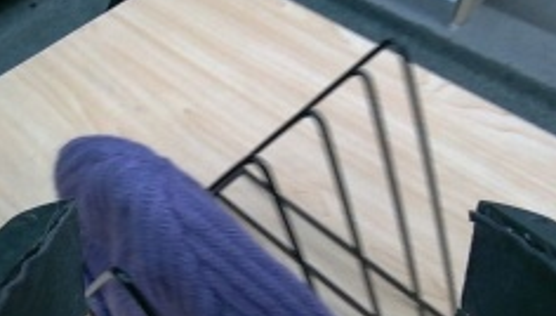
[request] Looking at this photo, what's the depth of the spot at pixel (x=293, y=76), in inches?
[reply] 18.7
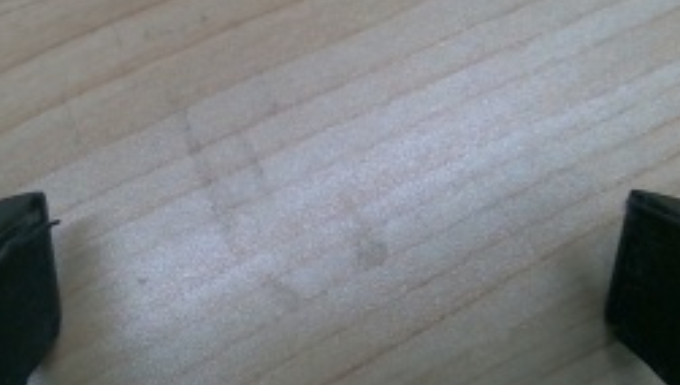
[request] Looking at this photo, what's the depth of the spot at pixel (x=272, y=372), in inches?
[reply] 3.8
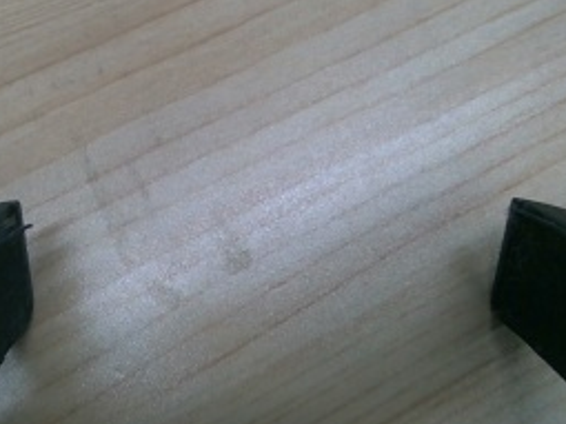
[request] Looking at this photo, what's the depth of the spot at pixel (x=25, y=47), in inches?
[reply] 4.2
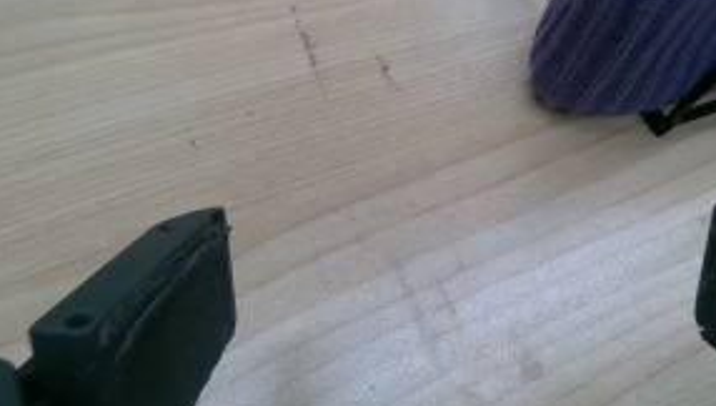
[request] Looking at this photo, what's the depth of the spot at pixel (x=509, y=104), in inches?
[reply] 6.7
